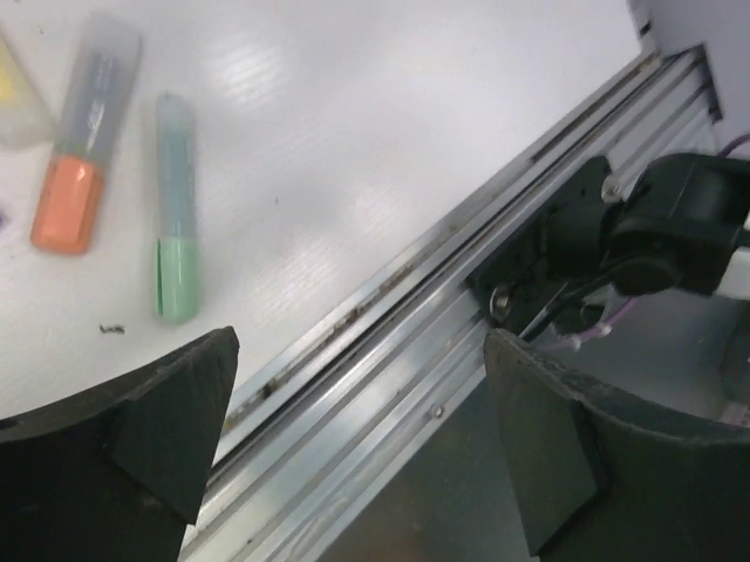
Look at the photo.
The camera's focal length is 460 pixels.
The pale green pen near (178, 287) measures 1.7 cm across.
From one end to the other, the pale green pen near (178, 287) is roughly 12.0 cm.
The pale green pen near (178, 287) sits 24.0 cm from the camera.
